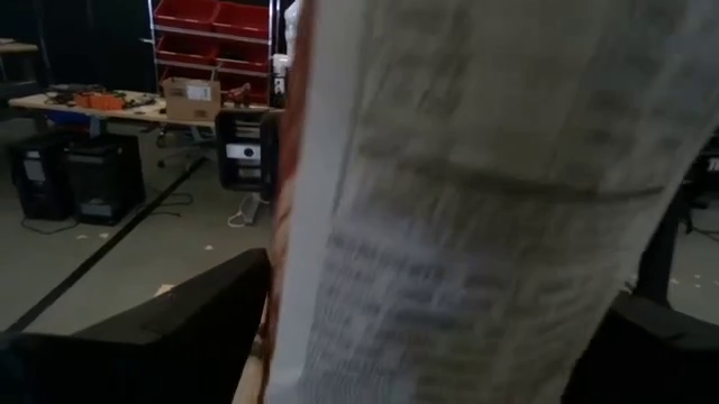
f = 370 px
### Is the spot at pixel (38,108) farther from the camera than the spot at pixel (94,20)?
No

### Is the spot at pixel (688,269) or the spot at pixel (28,157) the nearer one?
spot at pixel (28,157)

### which of the spot at pixel (170,132) and the spot at pixel (102,251) does the camera see from farther away
spot at pixel (170,132)

### What distance separates the spot at pixel (218,90) from the camera? In cm, please. Leave out the unit.
251

